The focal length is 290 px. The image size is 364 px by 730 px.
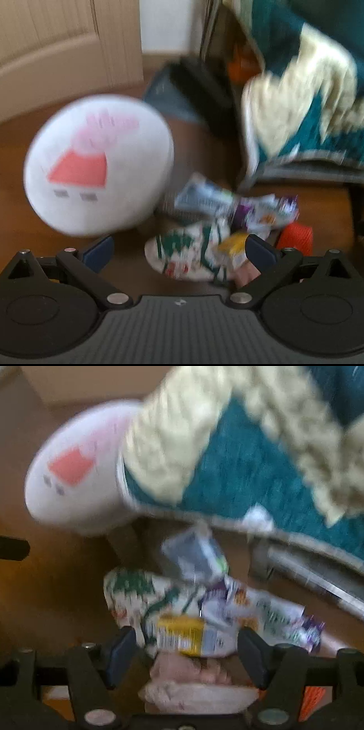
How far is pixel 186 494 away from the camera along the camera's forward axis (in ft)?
0.81

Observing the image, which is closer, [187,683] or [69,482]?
[187,683]

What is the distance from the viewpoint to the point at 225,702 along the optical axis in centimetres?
32.3

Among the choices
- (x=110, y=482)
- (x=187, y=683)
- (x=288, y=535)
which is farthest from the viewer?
(x=110, y=482)

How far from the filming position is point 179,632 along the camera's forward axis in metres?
0.39

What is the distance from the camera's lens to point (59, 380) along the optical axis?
32.87 inches

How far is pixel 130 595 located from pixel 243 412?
1.142ft

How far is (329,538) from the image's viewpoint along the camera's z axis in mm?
239

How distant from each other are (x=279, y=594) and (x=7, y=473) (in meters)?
0.88

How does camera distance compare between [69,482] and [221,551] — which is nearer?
[69,482]

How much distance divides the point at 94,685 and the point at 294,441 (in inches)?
7.15

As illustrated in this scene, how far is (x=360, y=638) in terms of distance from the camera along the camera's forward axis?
0.38m

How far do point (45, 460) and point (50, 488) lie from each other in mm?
85

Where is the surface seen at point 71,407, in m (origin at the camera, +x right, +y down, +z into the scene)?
(-0.392, -0.501, 0.909)

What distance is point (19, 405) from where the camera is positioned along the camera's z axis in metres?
1.11

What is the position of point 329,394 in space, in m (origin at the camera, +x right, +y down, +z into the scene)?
(0.079, -0.084, 0.129)

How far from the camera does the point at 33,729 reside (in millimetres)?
46

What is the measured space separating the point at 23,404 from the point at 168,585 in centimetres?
119.5

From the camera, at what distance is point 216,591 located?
39.3 centimetres

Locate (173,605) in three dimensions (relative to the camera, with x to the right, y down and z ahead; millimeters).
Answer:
(-12, 89, 451)

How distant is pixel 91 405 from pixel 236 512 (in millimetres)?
828

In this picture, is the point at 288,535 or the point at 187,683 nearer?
the point at 288,535

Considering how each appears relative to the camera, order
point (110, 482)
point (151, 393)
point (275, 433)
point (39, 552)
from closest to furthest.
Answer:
point (275, 433) → point (110, 482) → point (39, 552) → point (151, 393)
